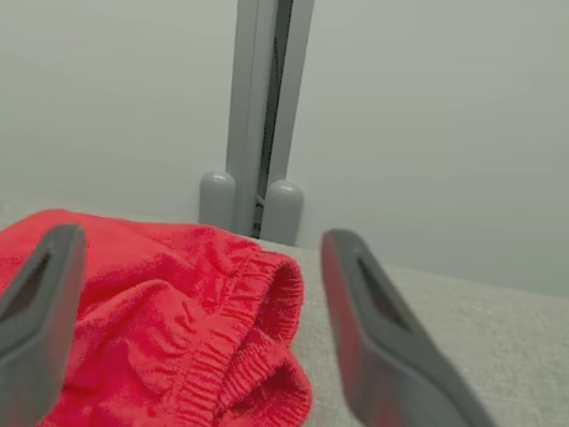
Camera-to-shorts at (177, 356) range?

203mm

Camera-to-point at (402, 189) range?

593mm

Camera-to-point at (551, 248) range?

602mm

Camera-to-point at (122, 72) range?

565mm

Camera-to-point at (517, 323) range?

313mm

Camera-to-point at (121, 164) range?

623mm

I want to know how far the shorts at (177, 356) is from the point at (121, 164).

453mm

